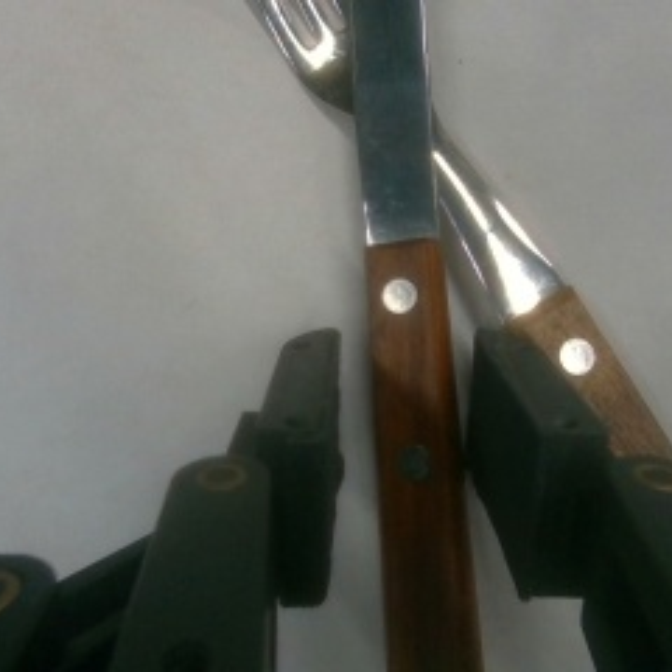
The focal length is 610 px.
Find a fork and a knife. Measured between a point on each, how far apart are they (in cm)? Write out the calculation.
Fork: at (539, 312), depth ≈ 9.9 cm
Knife: at (432, 631), depth ≈ 8.4 cm
Gap in the image plane ≈ 4.9 cm
Depth gap = 9.9 − 8.4 = 1.5 cm
Total distance = √(gap in the image plane² + depth gap²) = √(4.9² + 1.5²) = 5.1 cm
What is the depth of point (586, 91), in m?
0.118
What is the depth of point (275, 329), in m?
0.114
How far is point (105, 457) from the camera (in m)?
0.112
